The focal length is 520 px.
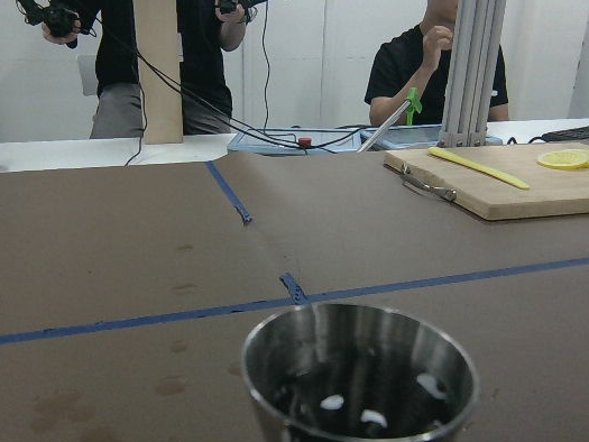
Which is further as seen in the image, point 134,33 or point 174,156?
point 134,33

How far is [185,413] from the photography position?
259 millimetres

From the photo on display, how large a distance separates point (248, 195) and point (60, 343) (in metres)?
0.307

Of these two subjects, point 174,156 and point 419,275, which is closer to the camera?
point 419,275

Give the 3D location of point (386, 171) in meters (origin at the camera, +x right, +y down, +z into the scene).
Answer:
(0.121, -0.066, 0.695)

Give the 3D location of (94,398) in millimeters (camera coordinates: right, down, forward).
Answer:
(-103, 92, 266)

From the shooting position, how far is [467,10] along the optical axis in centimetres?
73.8

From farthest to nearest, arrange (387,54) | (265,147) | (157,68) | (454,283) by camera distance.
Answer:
(387,54) > (157,68) > (265,147) > (454,283)

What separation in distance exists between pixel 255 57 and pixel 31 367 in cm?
245.0

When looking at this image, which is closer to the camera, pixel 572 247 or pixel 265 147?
pixel 572 247

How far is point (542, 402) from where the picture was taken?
276 mm

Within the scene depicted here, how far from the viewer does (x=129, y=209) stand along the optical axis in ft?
1.758

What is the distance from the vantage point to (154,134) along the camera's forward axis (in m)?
1.265

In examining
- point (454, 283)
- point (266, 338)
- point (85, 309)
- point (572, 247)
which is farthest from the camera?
point (572, 247)

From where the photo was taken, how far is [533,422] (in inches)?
10.33

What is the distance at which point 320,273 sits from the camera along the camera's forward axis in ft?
1.345

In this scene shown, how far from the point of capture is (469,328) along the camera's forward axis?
342 mm

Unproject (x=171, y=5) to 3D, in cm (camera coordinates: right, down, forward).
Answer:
(-28.2, -49.3, 118.6)

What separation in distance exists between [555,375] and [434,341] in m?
0.151

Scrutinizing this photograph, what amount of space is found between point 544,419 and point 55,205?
1.568 ft

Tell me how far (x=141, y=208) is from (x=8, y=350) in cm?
25.5

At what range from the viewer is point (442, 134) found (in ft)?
2.653

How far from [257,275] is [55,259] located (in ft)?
0.547
